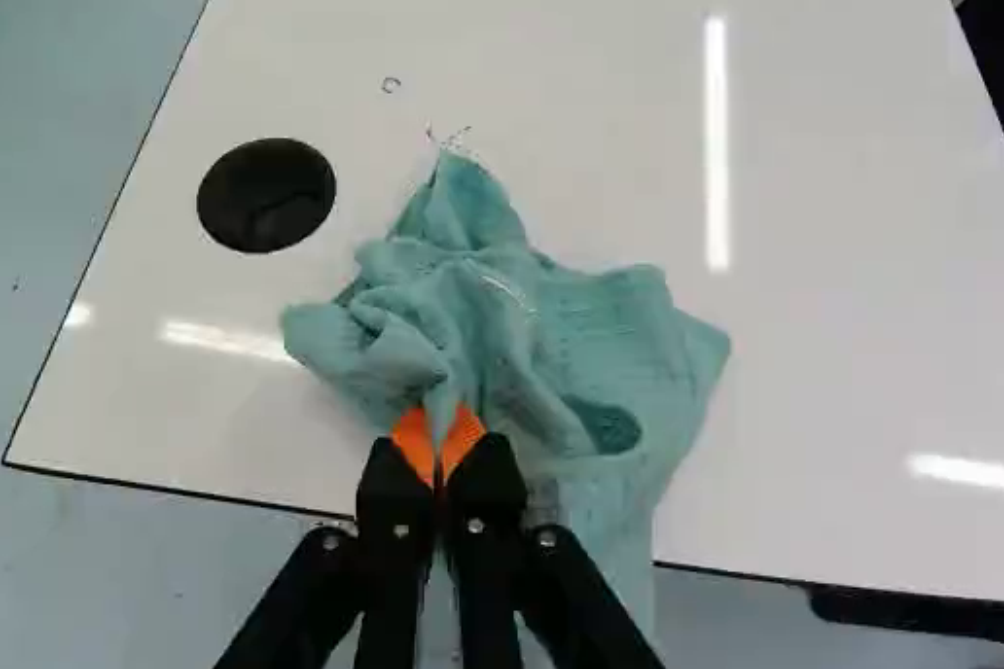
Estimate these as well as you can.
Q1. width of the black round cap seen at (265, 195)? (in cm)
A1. 8.9 centimetres

